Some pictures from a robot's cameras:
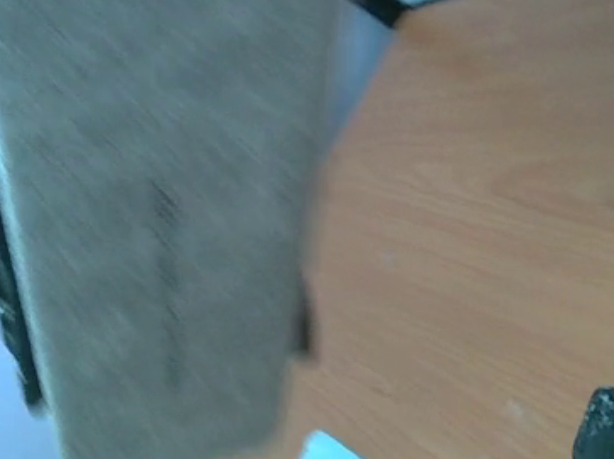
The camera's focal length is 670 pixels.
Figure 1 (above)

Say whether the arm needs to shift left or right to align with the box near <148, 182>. Left
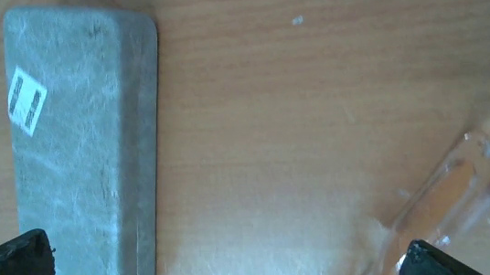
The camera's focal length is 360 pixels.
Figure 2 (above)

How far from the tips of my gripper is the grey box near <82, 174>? 94 mm
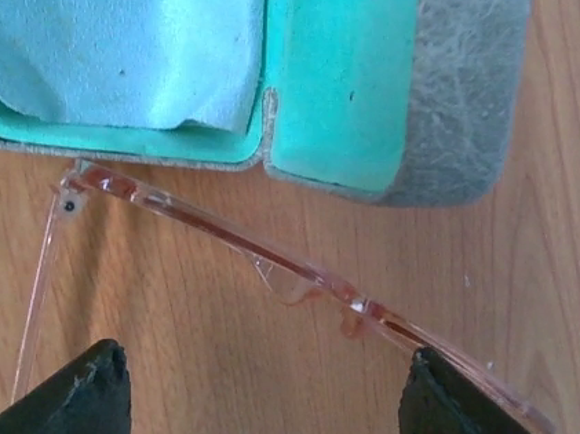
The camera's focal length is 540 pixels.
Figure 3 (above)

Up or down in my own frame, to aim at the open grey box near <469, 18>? Up
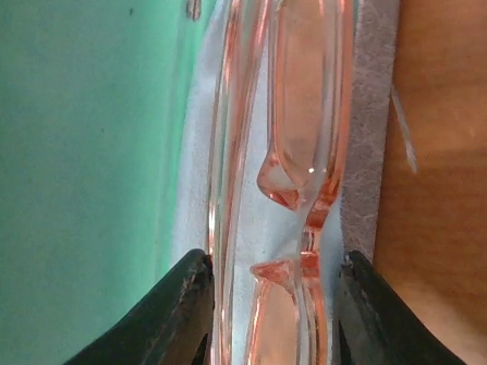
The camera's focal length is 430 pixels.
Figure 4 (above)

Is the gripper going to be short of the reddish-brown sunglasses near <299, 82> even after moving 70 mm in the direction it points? No
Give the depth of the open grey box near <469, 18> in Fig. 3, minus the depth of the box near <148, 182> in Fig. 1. -68 mm
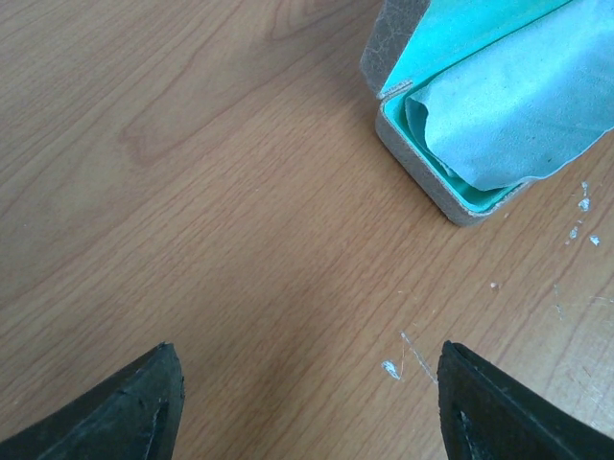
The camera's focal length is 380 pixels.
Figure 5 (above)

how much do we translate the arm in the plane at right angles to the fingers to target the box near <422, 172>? 47 mm right, 28 mm up
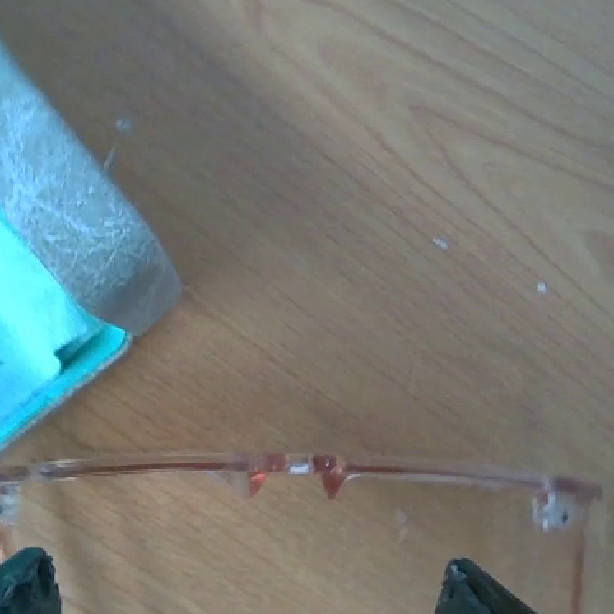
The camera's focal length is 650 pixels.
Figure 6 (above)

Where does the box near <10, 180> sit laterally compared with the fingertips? 39 mm left
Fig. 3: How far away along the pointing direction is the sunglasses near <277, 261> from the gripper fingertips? 57 mm
